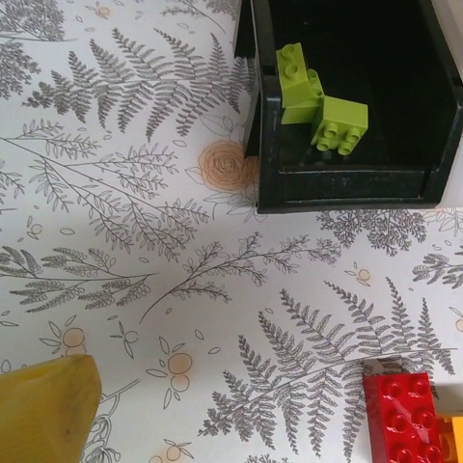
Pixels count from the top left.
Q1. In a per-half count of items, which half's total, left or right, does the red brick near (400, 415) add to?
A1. right

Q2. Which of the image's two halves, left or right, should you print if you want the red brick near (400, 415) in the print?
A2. right

